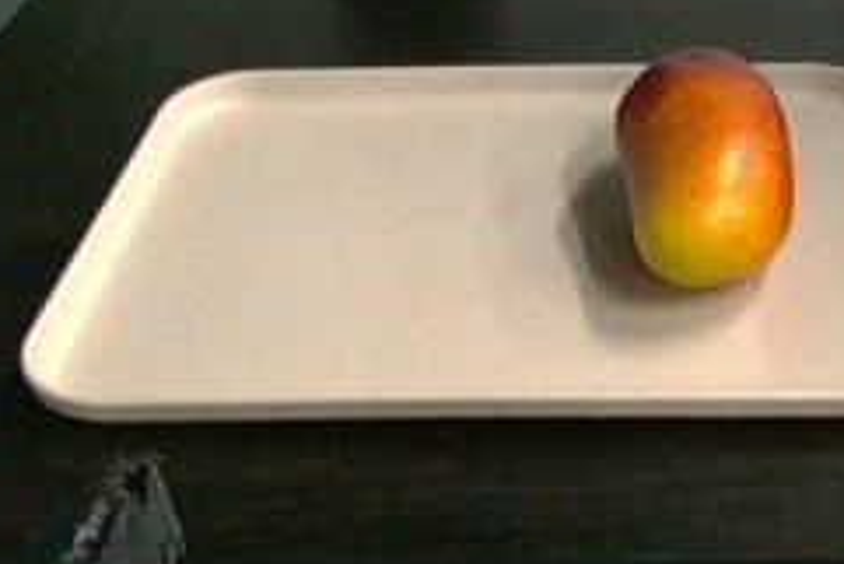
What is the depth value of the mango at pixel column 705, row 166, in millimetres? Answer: The camera is 461 mm from the mango at pixel column 705, row 166.
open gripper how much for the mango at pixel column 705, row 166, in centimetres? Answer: Around 5.6 cm across.
